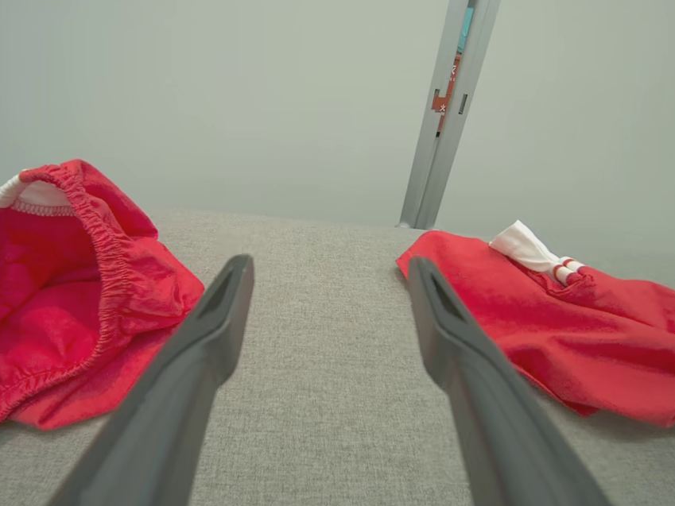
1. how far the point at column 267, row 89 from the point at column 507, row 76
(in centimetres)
Approximately 42.0 cm.
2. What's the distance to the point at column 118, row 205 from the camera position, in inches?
Approximately 10.6 in.
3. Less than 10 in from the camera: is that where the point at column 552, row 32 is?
No.
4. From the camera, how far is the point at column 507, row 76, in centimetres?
Approximately 68.6 cm.
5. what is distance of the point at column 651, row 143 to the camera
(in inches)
Approximately 30.0 in.
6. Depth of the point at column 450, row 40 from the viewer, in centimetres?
Approximately 65.2 cm.
